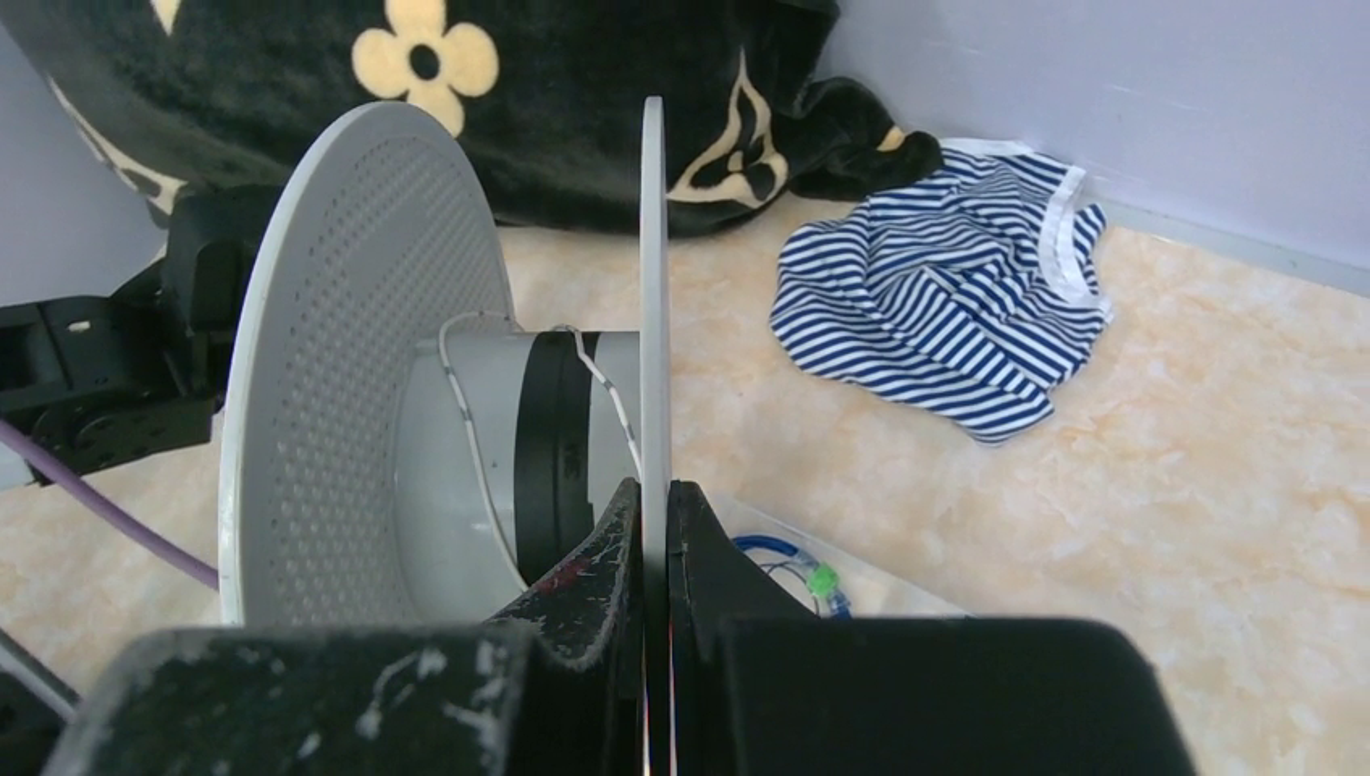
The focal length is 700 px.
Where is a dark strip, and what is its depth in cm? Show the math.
Pixel: (554, 513)
Edges: (513, 457), (586, 456)
Apparent size = √((586 − 513)² + (457 − 456)²) = 73 px
True size ≈ 1.7 cm
Distance = focal length × true size ÷ apparent size = 700 × 1.7 ÷ 73 = 16.3 cm
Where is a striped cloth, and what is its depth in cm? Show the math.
Pixel: (944, 307)
Edges: (822, 221), (1099, 333)
Apparent size = √((1099 − 822)² + (333 − 221)²) = 299 px
True size ≈ 21.5 cm
Distance = focal length × true size ÷ apparent size = 700 × 21.5 ÷ 299 = 50.3 cm
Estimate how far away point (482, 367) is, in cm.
16.9
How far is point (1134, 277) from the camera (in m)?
0.524
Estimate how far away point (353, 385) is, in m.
0.141
